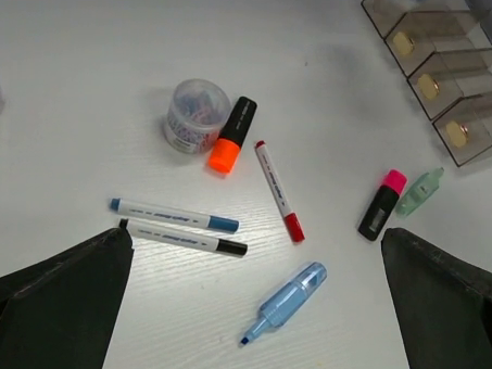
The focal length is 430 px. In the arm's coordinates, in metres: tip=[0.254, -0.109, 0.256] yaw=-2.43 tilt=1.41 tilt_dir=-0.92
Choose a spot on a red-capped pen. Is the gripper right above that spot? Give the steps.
Red-capped pen: pixel (289, 216)
Where the gripper would land: (153, 344)
Error right in the picture ≈ 0.125 m
Error up in the picture ≈ 0.138 m
Picture right, in the arm's axes = (cos(yaw), sin(yaw)) = (cos(-2.43), sin(-2.43)) = (-0.757, -0.653)
Picture up, in the arm's axes = (-sin(yaw), cos(yaw)) = (0.653, -0.757)
Move = error right × picture right + error up × picture up = 0.125 × (-0.757, -0.653) + 0.138 × (0.653, -0.757) = (-0.005, -0.186) m
New position = tip + move = (0.254, -0.109) + (-0.005, -0.186) = (0.249, -0.295) m
Length of the move = √((-0.005)² + (-0.186)²) = 0.186 m
Lined up (within 0.02 m)? 0.186 ≥ 0.02, so no
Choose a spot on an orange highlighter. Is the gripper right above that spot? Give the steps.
Orange highlighter: pixel (227, 148)
Where the gripper would land: (153, 344)
Error right in the picture ≈ 0.050 m
Error up in the picture ≈ 0.199 m
Picture right, in the arm's axes = (cos(yaw), sin(yaw)) = (cos(-2.43), sin(-2.43)) = (-0.757, -0.653)
Picture up, in the arm's axes = (-sin(yaw), cos(yaw)) = (0.653, -0.757)
Move = error right × picture right + error up × picture up = 0.050 × (-0.757, -0.653) + 0.199 × (0.653, -0.757) = (0.092, -0.183) m
New position = tip + move = (0.254, -0.109) + (0.092, -0.183) = (0.346, -0.292) m
Length of the move = √(0.092² + (-0.183)²) = 0.205 m
Lined up (within 0.02 m)? 0.205 ≥ 0.02, so no
